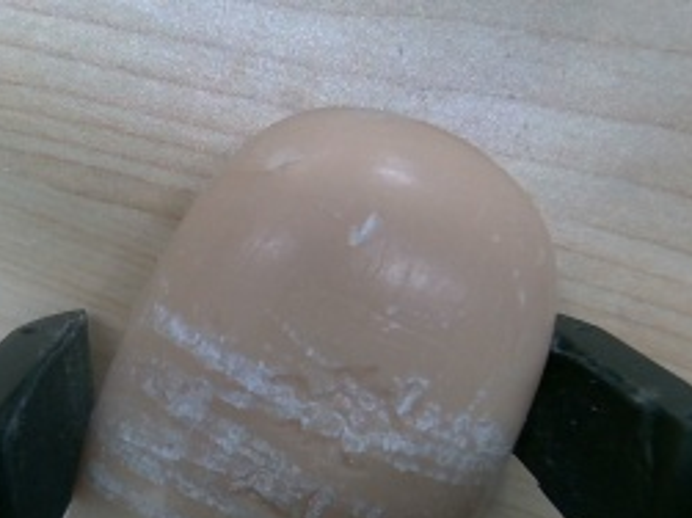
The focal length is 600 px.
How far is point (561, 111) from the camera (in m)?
0.095
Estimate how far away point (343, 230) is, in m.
0.069
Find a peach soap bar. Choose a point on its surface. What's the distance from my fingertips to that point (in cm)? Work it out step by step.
Where the fingertips would meet: pixel (313, 365), depth: about 11.2 cm
Peach soap bar: pixel (321, 378), depth: about 7.0 cm
Ahead = object depth - fingertip depth = 7.0 - 11.2 = -4.2 cm
Right of the fingertips: about -0.2 cm
Down from the fingertips: about -0.1 cm
Total distance = sqrt(ahead^2 + right^2 + down^2) = sqrt((-4.2)^2 + (-0.2)^2 + (-0.1)^2) = 4.2 cm
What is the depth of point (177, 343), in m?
0.072
